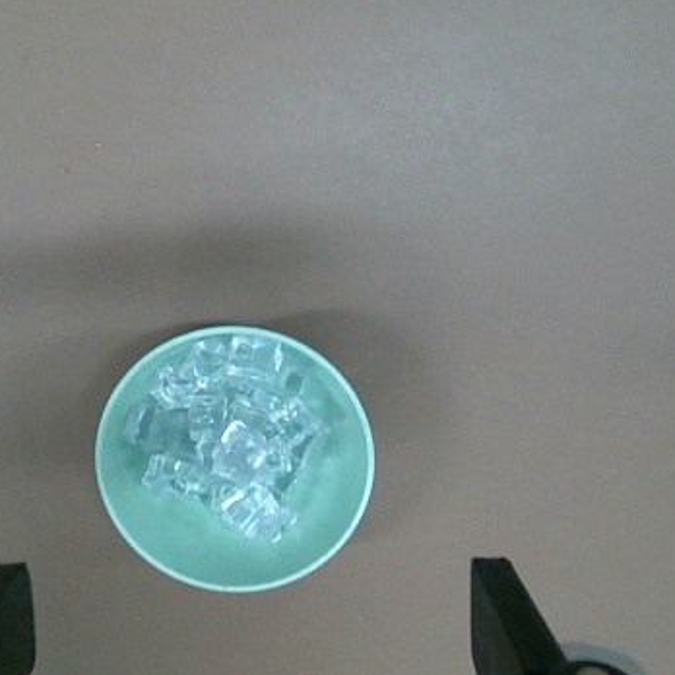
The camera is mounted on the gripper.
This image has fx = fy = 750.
Prompt: The ice at (229, 439): nearer than 30cm to the end effector's fingertips? Format: JSON
Response: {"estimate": true}

Prompt: Does the bowl at (175, 544) lie on the left-hand or right-hand side of the gripper? Format: JSON
Response: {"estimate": "left"}

Prompt: How far does the hand need to go straight ahead to be even with the bowl at (175, 544)? [cm] Format: JSON
Response: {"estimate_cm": 21.2}

